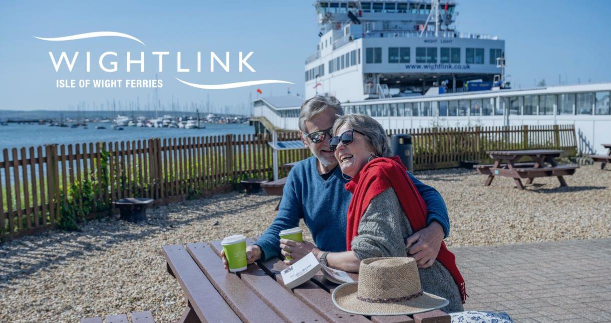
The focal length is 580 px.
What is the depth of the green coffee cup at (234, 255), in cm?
274.2
